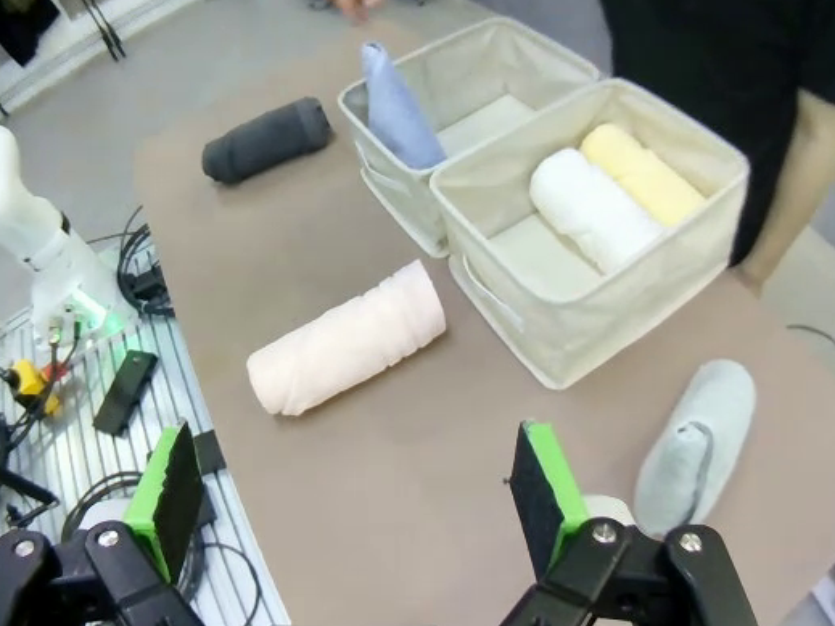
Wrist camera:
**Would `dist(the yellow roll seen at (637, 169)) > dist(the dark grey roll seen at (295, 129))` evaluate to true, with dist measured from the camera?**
no

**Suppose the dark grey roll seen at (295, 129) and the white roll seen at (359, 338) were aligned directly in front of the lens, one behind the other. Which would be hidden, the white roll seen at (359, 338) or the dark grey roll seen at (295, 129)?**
the dark grey roll

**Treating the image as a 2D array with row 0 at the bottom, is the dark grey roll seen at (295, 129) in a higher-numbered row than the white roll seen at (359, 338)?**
yes

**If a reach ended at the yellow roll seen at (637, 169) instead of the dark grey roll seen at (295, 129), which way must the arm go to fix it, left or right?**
left

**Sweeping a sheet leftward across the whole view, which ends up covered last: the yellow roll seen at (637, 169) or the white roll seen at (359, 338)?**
the white roll

